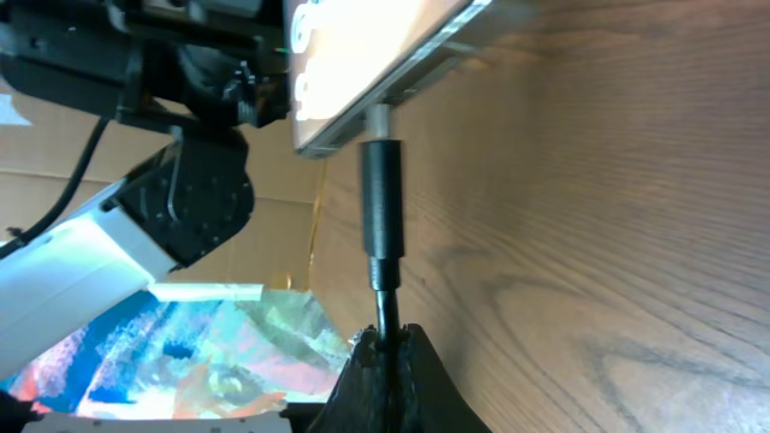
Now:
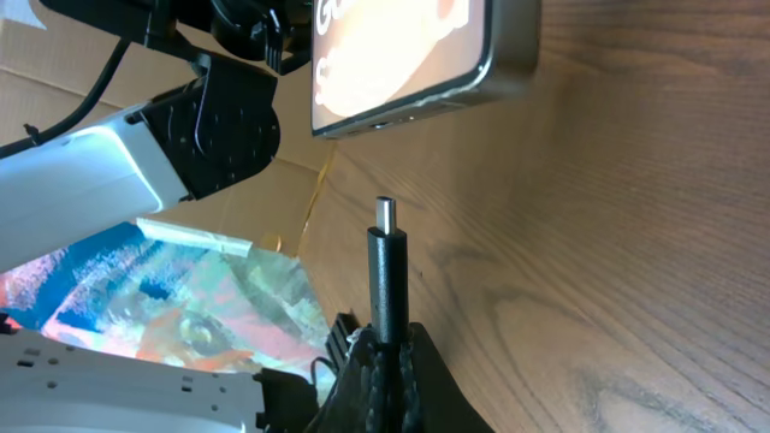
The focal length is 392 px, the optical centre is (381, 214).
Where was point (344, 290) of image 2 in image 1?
[357, 312]
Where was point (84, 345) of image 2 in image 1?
[118, 418]
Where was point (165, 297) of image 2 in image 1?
[189, 355]
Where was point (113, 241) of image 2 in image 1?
[130, 311]
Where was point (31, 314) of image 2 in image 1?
[64, 398]
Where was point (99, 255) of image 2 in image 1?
[118, 327]
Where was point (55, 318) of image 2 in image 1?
[87, 397]
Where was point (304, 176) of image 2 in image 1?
[301, 209]
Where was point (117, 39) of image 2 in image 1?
[97, 118]
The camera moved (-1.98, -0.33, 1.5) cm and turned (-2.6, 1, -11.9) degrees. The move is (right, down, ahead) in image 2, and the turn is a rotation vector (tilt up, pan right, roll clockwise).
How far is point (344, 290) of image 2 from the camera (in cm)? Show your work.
Same point in image 1: (357, 312)
Lens distortion: small
Without the rotation = (357, 312) rotated by (2.6, -1, 11.9) degrees = (333, 286)
Disparity in x = 333 − 344 = -11 px
Pixels from centre = 333 − 381 = -48 px
Depth = (focal length × move right − pixels from centre × move ahead) ÷ disparity = (392 × (-1.98) − (-48) × 1.5) ÷ (-11) = (-776.16 − (-72)) ÷ (-11) = -704.16 ÷ (-11) = 64.0 cm
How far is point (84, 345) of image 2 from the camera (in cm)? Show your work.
Same point in image 1: (118, 418)
Lens distortion: small
Without the rotation = (118, 418) rotated by (2.6, -1, 11.9) degrees = (79, 340)
Disparity in x = 79 − 84 = -5 px, too small to triangulate
Depth ≈ 89.2 cm
